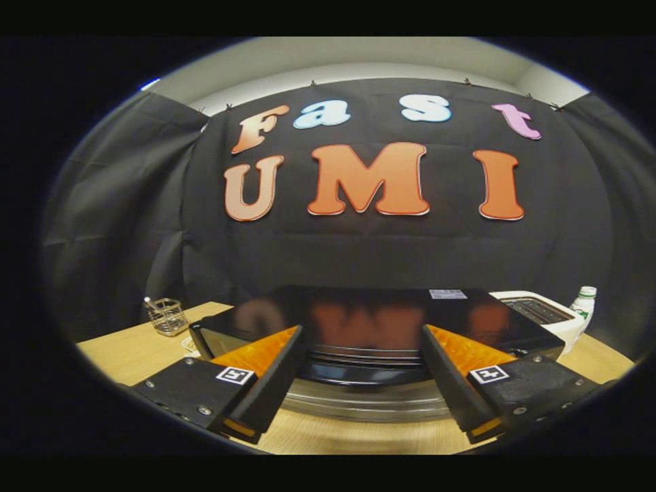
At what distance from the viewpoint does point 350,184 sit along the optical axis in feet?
2.60

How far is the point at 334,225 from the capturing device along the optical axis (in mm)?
824

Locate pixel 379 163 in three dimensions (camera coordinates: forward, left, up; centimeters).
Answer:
(75.5, -17.8, 34.9)

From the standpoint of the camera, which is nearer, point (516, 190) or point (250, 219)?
point (516, 190)

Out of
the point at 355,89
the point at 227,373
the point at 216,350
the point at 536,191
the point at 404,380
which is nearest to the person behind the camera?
the point at 227,373

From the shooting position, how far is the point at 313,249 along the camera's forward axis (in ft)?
2.81

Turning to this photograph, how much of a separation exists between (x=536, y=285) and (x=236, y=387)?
0.98 m

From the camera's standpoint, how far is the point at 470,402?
0.165 ft

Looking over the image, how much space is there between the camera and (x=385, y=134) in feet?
2.45

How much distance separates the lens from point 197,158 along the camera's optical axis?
1.05 metres

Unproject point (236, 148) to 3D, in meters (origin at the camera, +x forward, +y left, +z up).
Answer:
(0.995, 0.500, 0.576)

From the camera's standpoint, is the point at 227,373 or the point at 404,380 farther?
the point at 404,380

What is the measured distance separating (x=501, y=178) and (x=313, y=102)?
905 mm

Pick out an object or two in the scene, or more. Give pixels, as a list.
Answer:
- small wire basket (166, 316)
- wooden table (126, 356)
- white slot toaster (540, 310)
- handle (359, 403)
- green label (581, 308)

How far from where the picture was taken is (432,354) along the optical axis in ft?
0.36

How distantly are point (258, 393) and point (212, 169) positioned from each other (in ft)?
4.06

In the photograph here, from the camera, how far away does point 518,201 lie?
59.0 centimetres

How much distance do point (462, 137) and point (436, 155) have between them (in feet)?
0.53
